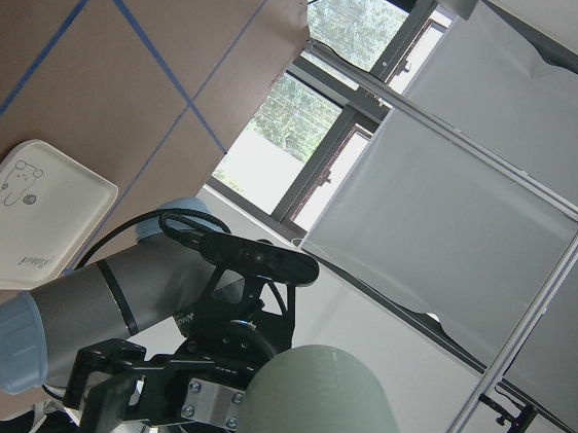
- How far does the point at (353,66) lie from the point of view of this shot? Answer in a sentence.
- Looking through the camera, the point at (353,66) is about 130.8 centimeters away.
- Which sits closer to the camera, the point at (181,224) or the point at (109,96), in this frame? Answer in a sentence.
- In this photo, of the point at (181,224) and the point at (109,96), the one closer to the camera is the point at (181,224).
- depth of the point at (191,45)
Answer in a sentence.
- From where the picture was taken, the point at (191,45) is about 80.4 centimeters away.
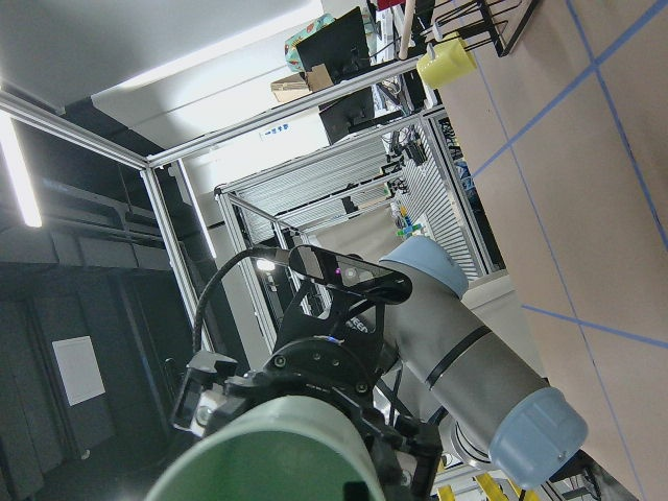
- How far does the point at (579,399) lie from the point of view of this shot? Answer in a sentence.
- Looking through the camera, the point at (579,399) is about 118.8 centimeters away.
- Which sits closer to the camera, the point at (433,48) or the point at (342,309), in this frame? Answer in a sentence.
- In this photo, of the point at (433,48) and the point at (342,309), the one closer to the camera is the point at (342,309).
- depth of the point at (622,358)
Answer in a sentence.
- From where the picture was taken, the point at (622,358) is about 86.3 centimeters away.
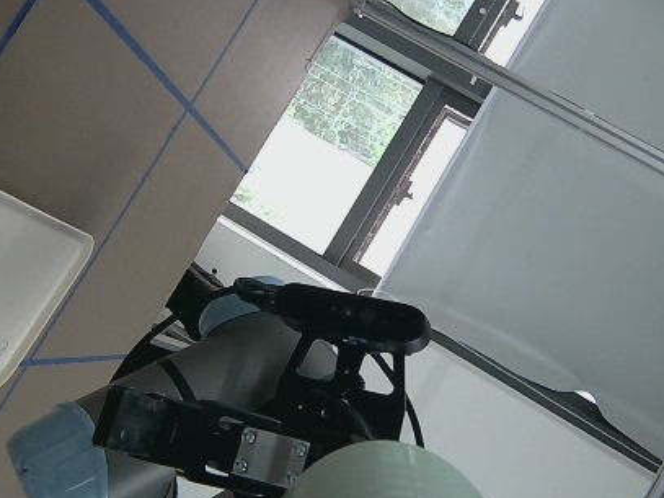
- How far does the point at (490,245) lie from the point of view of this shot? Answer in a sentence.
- Looking through the camera, the point at (490,245) is about 263.0 centimeters away.
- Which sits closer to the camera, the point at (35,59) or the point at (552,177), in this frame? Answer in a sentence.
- In this photo, of the point at (35,59) and the point at (552,177), the one closer to the camera is the point at (35,59).
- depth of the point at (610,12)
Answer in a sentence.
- From where the picture was taken, the point at (610,12) is about 272.6 centimeters away.
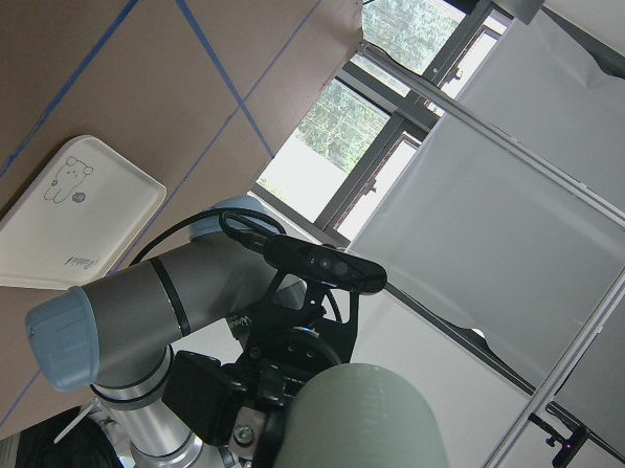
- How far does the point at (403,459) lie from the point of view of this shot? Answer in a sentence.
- Looking through the camera, the point at (403,459) is about 14.2 centimeters away.
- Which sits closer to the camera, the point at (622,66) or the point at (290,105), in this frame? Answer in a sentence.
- In this photo, of the point at (622,66) and the point at (290,105), the one closer to the camera is the point at (290,105).
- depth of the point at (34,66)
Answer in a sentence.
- From where the picture was taken, the point at (34,66) is about 46.7 centimeters away.
